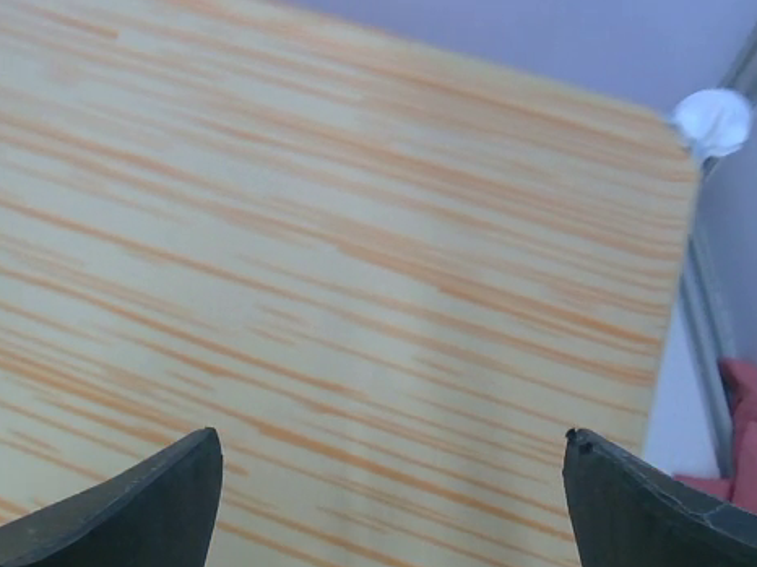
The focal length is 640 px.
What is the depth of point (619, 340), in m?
0.27
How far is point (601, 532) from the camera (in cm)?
12.1
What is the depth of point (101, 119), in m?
0.30
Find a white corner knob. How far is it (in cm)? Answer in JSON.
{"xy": [710, 119], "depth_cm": 30.1}
